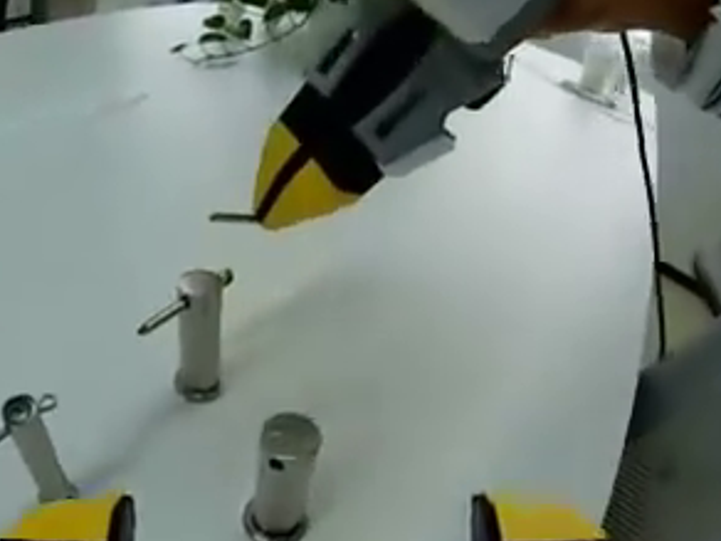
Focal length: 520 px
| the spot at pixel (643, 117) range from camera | 1.159 meters |
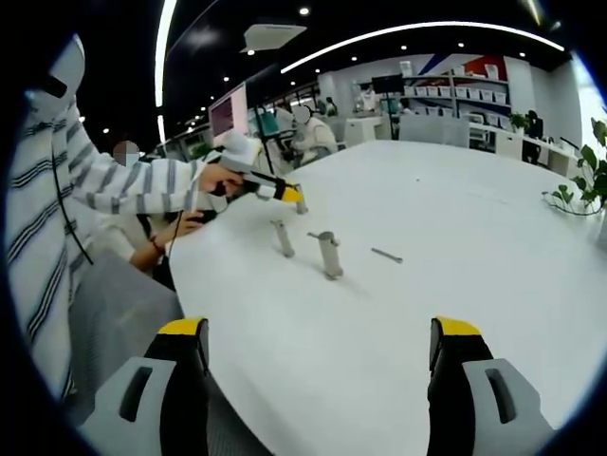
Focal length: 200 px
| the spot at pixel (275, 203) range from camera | 0.531 meters |
